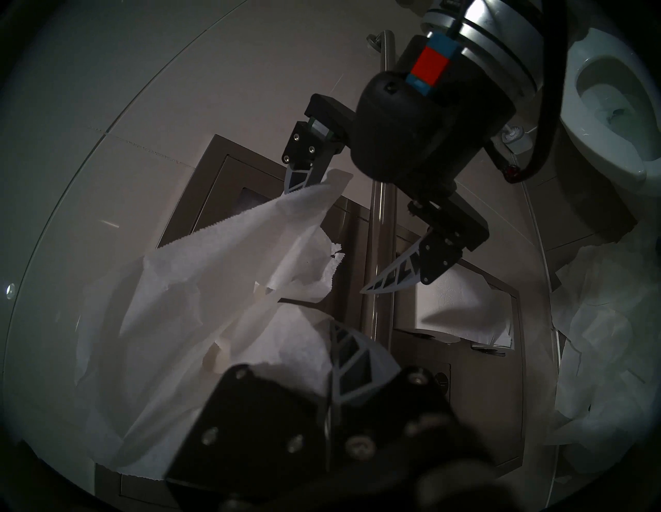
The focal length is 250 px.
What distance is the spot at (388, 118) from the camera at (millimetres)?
84 mm
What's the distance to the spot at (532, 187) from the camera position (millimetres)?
958 mm
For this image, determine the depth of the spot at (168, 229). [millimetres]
250 mm
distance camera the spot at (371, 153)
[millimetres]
97 mm
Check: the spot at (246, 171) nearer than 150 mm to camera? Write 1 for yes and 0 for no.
0
